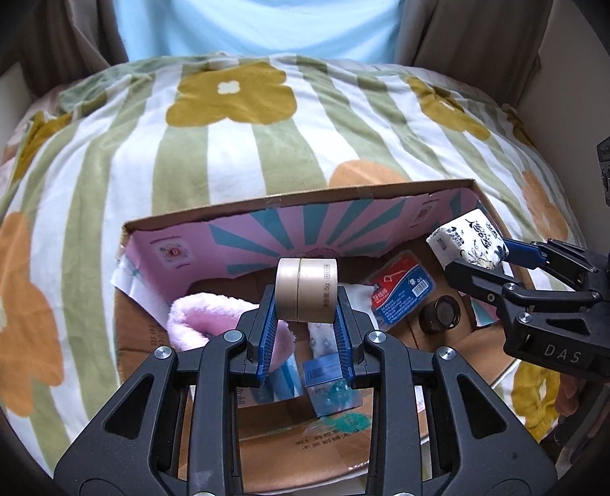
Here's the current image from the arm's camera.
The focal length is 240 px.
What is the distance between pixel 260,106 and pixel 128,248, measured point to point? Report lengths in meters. 0.333
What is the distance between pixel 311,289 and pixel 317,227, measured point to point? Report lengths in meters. 0.087
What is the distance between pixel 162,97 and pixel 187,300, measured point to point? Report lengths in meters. 0.464
